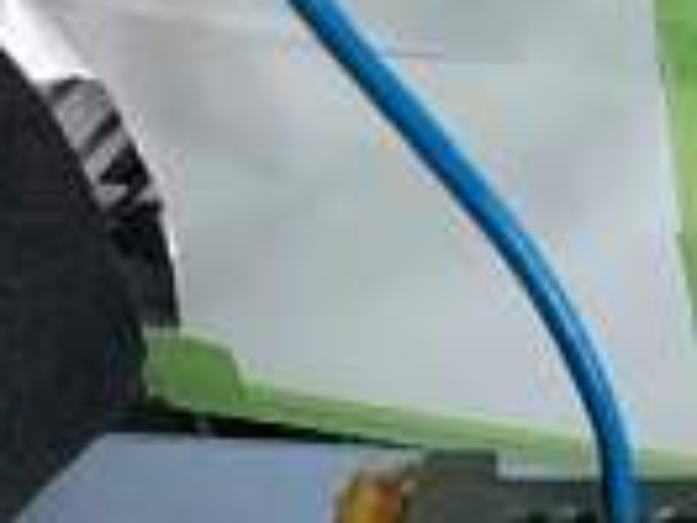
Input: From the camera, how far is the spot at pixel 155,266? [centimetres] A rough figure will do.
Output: Roughly 75 centimetres from the viewpoint.
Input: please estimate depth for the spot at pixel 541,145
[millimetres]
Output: About 560 millimetres.
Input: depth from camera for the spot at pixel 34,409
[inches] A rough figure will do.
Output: Roughly 29 inches from the viewpoint.
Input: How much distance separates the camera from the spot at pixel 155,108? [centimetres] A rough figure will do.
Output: About 69 centimetres from the camera.
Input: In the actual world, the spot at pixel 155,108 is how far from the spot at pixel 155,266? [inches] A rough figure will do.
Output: Roughly 4 inches.
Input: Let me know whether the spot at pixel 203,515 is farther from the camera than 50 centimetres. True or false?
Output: True.
